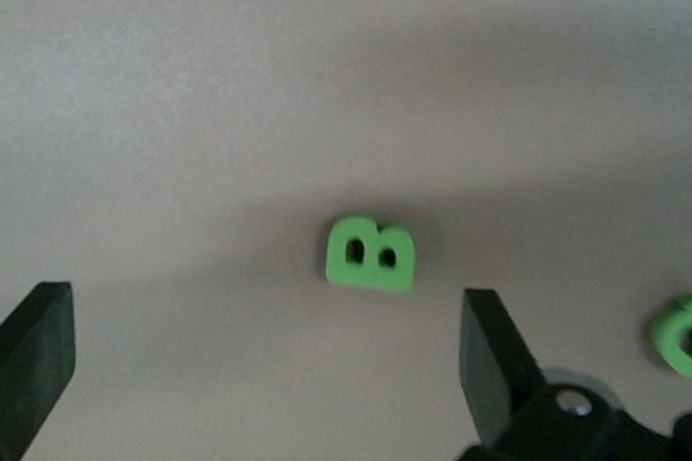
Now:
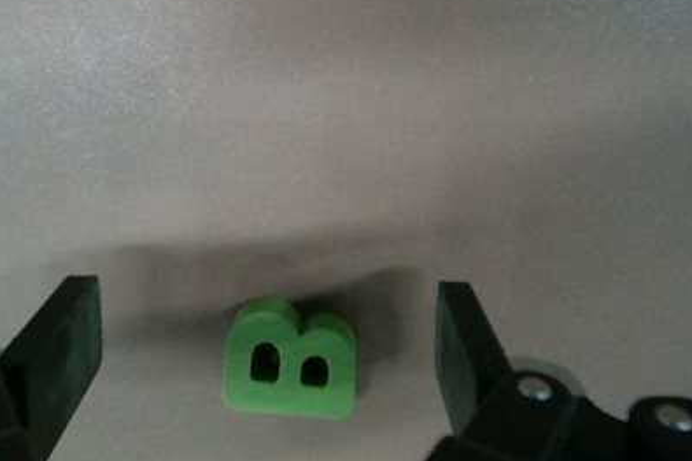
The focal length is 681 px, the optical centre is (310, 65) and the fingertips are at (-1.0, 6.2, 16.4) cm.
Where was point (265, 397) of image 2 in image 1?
[355, 275]
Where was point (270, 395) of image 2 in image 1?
[358, 274]
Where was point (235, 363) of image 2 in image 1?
[334, 252]
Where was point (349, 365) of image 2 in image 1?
[410, 256]
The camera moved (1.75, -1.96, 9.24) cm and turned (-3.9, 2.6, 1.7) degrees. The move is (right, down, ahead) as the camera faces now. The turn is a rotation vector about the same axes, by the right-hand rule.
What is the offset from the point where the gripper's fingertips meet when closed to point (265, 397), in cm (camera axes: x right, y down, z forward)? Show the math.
In image 1: (355, 275)
Lens distortion: small
Without the rotation = (355, 275) rotated by (3.9, -2.6, -1.7) degrees = (329, 224)
Shift in y = 224 - 397 = -173 px
Pixels from centre = 224 - 65 = 159 px
Depth = (focal length × move down - pixels from centre × move ahead) / shift = (681 × (-1.96) - 159 × 9.24) / (-173) = (-1334.76 - 1469.16) / (-173) = -2803.92 / (-173) = 16.2 cm
Right of the camera = (x - centre x) × depth / focal length = (265 - 310) × 16.2 / 681 = -1.1 cm
Down from the camera = (y - centre y) × depth / focal length = (397 - 65) × 16.2 / 681 = 7.9 cm
From the fingertips = (right, down, depth) - fingertips = (-1.1, 7.9, 16.2) - (-1.0, 6.2, 16.4) = (-0.1, 1.7, -0.2) cm
Between the fingers? maybe
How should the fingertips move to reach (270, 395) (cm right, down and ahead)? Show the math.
In image 1: (358, 274)
Lens distortion: small
Without the rotation = (358, 274) rotated by (3.9, -2.6, -1.7) degrees = (332, 223)
Shift in y = 223 - 395 = -172 px
Pixels from centre = 223 - 65 = 158 px
Depth = (focal length × move down - pixels from centre × move ahead) / shift = (681 × (-1.96) - 158 × 9.24) / (-172) = (-1334.76 - 1459.92) / (-172) = -2794.68 / (-172) = 16.2 cm
Right of the camera = (x - centre x) × depth / focal length = (270 - 310) × 16.2 / 681 = -1.0 cm
Down from the camera = (y - centre y) × depth / focal length = (395 - 65) × 16.2 / 681 = 7.9 cm
From the fingertips = (right, down, depth) - fingertips = (-1.0, 7.9, 16.2) - (-1.0, 6.2, 16.4) = (0.0, 1.7, -0.2) cm
Between the fingers? maybe
